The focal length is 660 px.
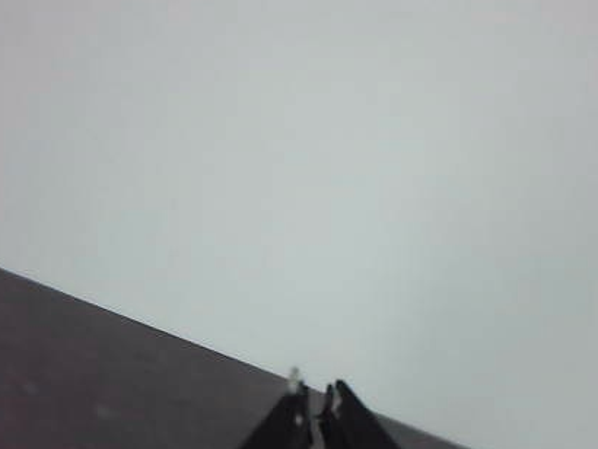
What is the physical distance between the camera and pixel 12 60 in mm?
678

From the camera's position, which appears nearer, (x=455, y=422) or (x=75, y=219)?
(x=75, y=219)

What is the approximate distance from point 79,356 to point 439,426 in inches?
20.33

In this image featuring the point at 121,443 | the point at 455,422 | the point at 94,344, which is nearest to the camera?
the point at 121,443

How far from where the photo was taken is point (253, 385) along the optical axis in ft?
2.568

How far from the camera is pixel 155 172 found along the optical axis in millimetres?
736

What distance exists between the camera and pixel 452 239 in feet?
2.724

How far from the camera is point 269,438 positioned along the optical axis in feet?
0.316

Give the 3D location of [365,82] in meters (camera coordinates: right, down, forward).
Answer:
(0.075, -0.160, 0.750)

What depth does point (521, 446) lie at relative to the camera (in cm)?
96.0

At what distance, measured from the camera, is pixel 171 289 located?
783 millimetres

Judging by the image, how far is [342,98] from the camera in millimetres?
751

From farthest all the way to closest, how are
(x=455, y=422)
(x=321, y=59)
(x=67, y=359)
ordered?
1. (x=455, y=422)
2. (x=321, y=59)
3. (x=67, y=359)

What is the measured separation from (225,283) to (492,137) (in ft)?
1.202

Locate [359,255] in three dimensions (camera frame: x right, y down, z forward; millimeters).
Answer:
(75, 39, 813)

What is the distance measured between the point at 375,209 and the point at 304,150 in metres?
0.115

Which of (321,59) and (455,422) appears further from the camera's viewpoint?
(455,422)

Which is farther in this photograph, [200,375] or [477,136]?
[477,136]

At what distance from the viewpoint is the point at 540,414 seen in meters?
0.947

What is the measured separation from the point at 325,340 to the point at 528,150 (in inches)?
13.63

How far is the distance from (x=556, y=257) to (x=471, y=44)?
0.307m

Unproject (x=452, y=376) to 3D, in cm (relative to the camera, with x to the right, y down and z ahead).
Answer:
(21.1, 20.9, 89.7)

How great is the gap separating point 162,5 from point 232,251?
0.912 ft
